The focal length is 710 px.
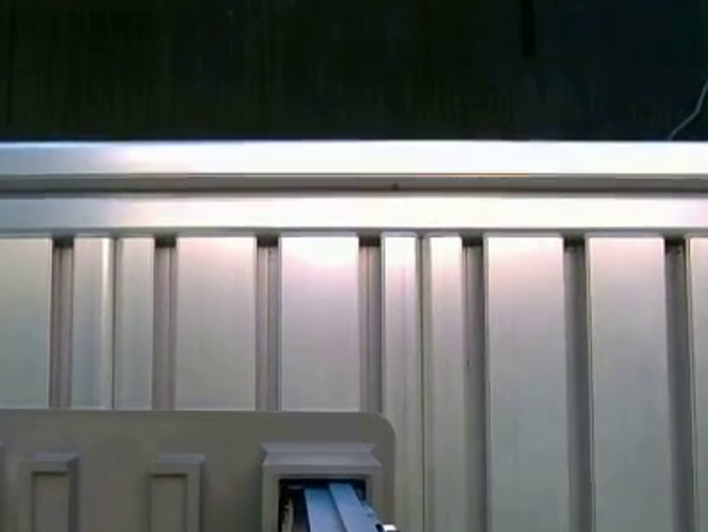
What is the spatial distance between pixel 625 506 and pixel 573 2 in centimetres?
108.9

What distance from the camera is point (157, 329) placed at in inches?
10.39

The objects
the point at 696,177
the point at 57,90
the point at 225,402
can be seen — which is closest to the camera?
the point at 225,402

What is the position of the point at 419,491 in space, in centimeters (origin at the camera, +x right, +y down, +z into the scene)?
(2.5, 8.5, 26.2)

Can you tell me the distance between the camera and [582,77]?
118.1 cm

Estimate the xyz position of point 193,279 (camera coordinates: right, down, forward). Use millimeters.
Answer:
(-61, 5, 267)

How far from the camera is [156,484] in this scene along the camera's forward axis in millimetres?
240

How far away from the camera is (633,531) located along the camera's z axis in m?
0.267

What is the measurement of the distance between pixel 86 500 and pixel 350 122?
3.129ft

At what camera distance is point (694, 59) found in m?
1.201

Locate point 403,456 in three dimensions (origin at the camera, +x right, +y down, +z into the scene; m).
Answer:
(0.019, 0.072, 0.264)

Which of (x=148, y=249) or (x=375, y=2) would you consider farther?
(x=375, y=2)

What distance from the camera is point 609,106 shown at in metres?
1.177

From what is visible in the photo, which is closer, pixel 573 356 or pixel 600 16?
pixel 573 356

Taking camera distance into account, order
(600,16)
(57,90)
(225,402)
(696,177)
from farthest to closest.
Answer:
(600,16), (57,90), (696,177), (225,402)

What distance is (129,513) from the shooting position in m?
0.243

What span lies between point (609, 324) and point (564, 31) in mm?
1021

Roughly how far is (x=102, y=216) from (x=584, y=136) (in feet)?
3.367

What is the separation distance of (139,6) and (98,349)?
1.023m

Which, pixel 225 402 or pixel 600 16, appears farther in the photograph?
pixel 600 16

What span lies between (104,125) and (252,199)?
93.2 centimetres

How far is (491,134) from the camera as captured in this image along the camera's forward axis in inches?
45.53

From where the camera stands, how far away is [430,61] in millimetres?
1165
